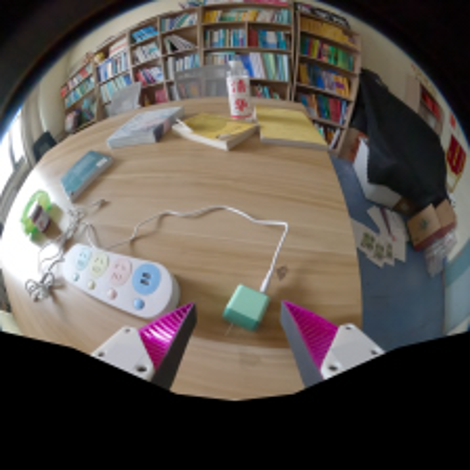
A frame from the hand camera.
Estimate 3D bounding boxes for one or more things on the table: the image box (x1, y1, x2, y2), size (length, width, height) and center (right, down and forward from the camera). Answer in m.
teal box: [222, 285, 269, 329], [0.042, 0.041, 0.031], [0.013, 0.085, 0.197] m

